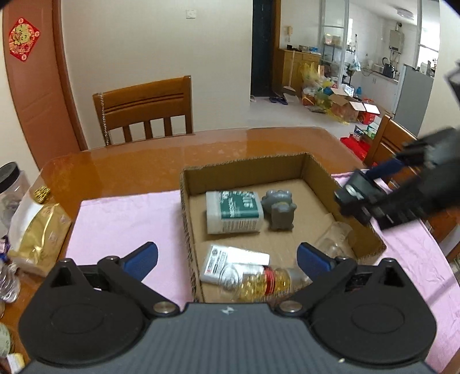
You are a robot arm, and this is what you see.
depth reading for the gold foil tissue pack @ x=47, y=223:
27.3 centimeters
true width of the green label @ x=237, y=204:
5.4 centimeters
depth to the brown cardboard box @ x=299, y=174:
42.9 centimeters
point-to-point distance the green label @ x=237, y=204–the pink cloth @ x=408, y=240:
35.5 centimeters
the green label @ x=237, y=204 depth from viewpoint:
31.4 centimeters
